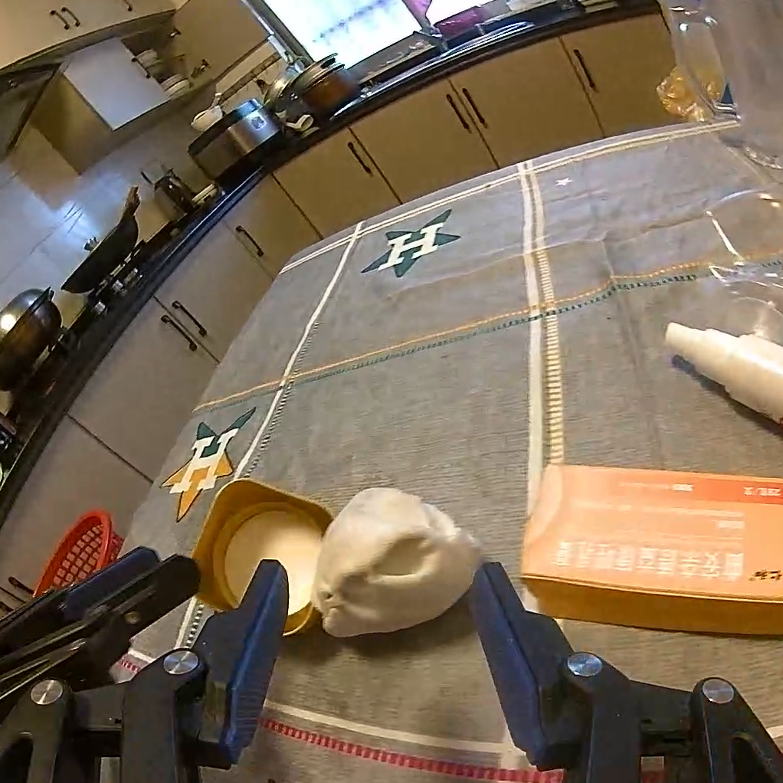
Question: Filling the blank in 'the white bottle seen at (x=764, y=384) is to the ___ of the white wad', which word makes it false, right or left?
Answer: left

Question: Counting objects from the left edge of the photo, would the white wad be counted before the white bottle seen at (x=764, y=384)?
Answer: yes

